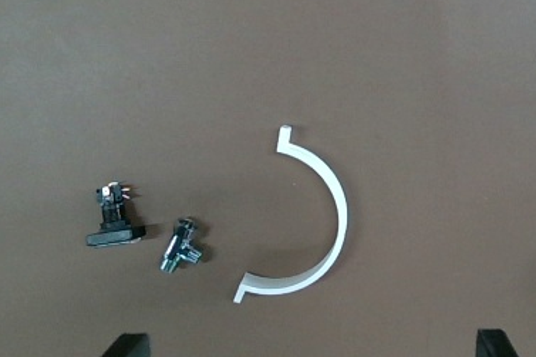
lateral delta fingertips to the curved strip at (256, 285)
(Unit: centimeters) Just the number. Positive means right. -9.1
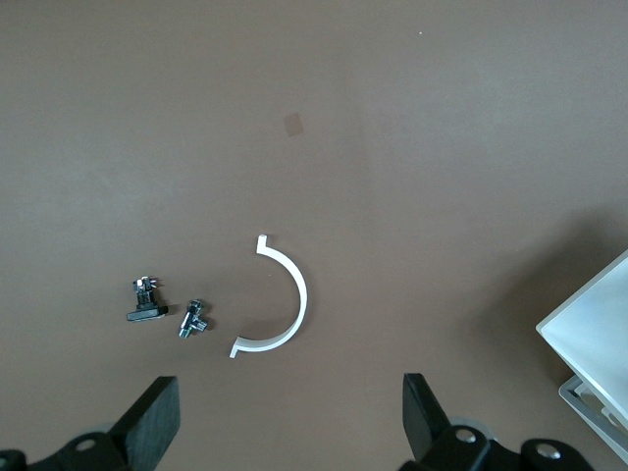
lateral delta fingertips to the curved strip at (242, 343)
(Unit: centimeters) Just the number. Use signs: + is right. -10.5
